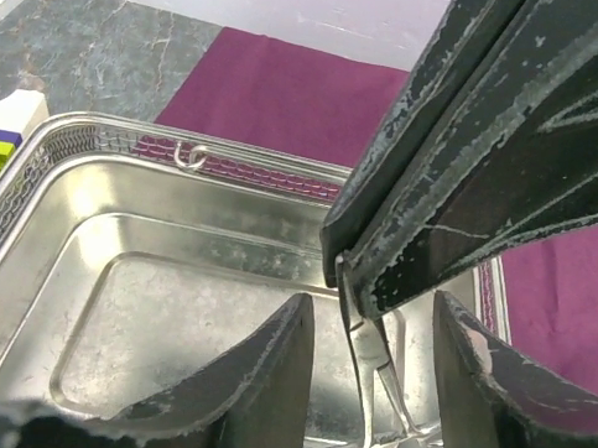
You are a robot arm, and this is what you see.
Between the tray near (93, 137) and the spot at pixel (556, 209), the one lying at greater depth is the tray near (93, 137).
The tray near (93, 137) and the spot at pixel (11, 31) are 0.20 m apart.
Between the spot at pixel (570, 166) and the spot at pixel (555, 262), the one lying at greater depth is the spot at pixel (555, 262).
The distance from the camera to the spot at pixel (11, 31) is 0.45 m.
